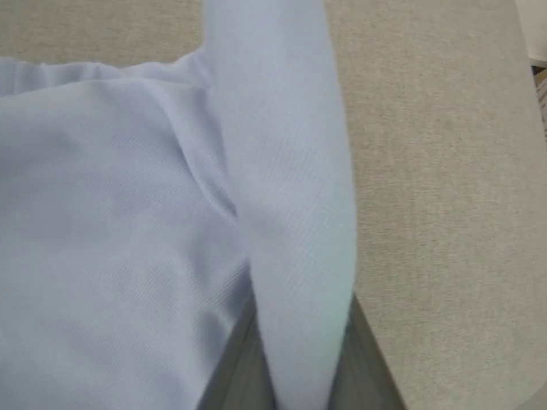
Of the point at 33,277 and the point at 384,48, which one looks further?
the point at 384,48

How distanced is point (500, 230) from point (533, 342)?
0.316 ft

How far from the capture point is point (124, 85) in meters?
0.143

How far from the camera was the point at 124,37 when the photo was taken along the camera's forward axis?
7.03 inches

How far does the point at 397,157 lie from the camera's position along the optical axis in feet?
0.637

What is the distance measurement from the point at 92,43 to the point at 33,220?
11.1cm

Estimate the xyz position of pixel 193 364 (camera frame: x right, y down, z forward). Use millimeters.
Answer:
(-36, 73, 132)

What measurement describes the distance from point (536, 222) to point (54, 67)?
0.351 meters

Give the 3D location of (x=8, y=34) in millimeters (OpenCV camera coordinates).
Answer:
(-156, -100, 169)

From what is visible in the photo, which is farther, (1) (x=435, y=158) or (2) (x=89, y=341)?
(1) (x=435, y=158)

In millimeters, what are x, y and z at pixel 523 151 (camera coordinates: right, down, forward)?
(216, -47, 219)

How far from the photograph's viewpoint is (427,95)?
0.208 meters

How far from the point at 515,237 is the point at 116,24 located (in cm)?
32.5

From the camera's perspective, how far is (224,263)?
0.454ft

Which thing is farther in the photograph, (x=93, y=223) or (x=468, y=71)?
(x=468, y=71)

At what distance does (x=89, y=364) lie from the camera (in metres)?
0.136

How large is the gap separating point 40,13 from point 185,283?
0.611 feet

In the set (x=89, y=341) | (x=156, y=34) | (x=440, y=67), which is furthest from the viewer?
(x=440, y=67)

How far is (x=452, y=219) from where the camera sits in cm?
19.7

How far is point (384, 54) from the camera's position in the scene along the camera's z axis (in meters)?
0.210

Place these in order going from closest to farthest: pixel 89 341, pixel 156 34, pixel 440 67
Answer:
pixel 89 341
pixel 156 34
pixel 440 67

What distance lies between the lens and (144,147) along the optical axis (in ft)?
0.468

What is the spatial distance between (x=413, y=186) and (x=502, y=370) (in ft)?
0.522
